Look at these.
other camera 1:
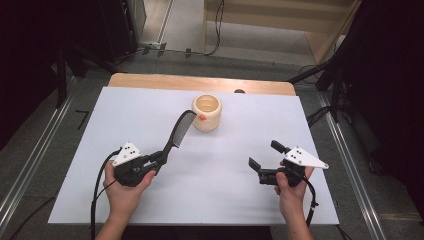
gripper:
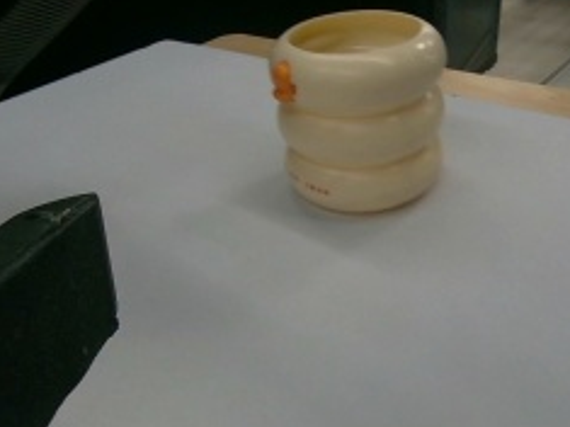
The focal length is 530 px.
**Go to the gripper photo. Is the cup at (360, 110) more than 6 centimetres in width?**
Yep

